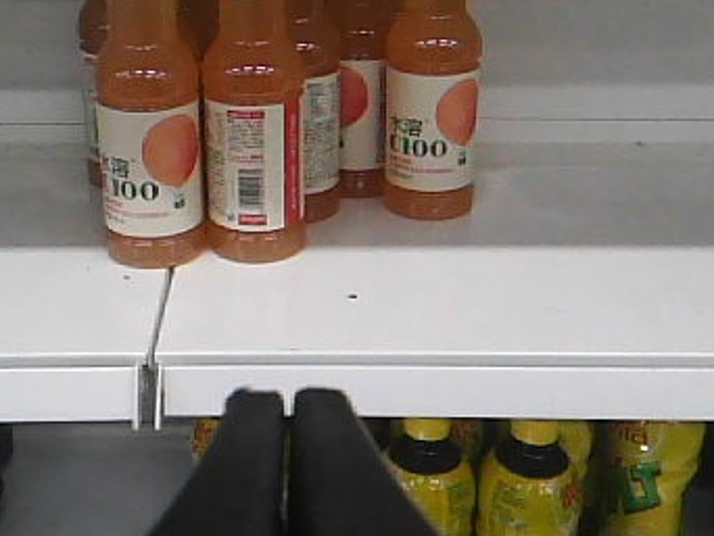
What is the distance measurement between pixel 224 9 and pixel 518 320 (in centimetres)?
24.9

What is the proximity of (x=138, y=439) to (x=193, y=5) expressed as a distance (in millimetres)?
484

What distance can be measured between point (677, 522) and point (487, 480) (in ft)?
0.620

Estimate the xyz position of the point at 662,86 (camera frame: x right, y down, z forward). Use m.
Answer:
(0.246, -0.148, 0.851)

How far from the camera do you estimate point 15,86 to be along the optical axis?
0.818 meters

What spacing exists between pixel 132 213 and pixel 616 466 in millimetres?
394

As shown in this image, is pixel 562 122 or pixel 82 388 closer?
pixel 82 388

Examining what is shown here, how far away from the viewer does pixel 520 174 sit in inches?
31.36

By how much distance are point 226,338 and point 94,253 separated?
0.140 meters

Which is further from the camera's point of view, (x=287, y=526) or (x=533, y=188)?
(x=533, y=188)

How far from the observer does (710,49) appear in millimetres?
840

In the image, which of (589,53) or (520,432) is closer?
(520,432)

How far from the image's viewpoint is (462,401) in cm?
56.2

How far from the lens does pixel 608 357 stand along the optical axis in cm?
56.2

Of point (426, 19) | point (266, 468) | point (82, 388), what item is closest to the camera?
point (266, 468)

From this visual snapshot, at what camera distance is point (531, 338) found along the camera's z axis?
577mm

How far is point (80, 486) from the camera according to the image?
90.9cm

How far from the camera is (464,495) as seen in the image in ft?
2.261

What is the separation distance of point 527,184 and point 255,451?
27.50 inches

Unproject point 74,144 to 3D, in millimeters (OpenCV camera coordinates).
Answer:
(-232, -101, 832)

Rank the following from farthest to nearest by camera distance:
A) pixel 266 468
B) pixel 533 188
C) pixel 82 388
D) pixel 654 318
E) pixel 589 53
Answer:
1. pixel 589 53
2. pixel 533 188
3. pixel 654 318
4. pixel 82 388
5. pixel 266 468

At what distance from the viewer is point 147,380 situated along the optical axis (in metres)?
0.551

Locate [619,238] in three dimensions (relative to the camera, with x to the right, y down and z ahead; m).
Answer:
(0.172, -0.020, 0.699)
